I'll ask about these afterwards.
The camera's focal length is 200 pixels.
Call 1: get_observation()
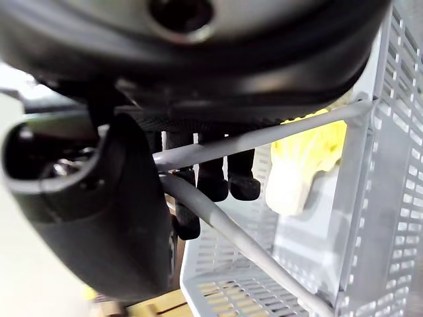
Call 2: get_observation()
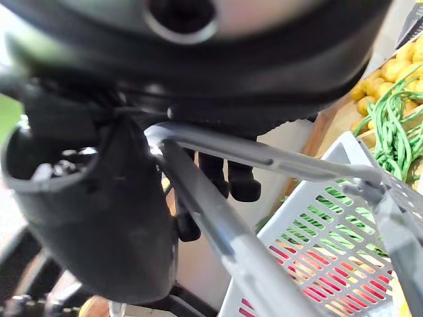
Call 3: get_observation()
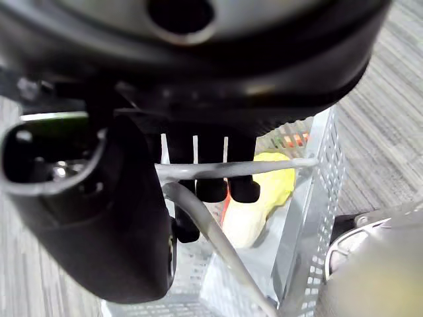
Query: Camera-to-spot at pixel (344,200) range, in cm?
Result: Roughly 56.6cm.
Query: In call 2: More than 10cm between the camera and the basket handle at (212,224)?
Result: No
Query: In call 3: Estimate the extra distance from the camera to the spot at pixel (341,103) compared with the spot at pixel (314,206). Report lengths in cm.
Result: Looks like 42.8cm.
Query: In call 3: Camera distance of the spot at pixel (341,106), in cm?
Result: 62.8cm or so.
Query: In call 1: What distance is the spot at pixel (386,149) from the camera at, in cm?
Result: I'd say 16.4cm.
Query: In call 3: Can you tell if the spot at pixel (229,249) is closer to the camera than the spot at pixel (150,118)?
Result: No
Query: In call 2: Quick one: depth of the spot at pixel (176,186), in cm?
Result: It's 7.3cm away.
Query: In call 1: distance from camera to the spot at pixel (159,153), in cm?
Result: Approximately 8.8cm.
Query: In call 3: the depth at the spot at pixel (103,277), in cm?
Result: It's about 5.6cm away.
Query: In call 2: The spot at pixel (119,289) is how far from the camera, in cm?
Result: Estimated at 6.0cm.
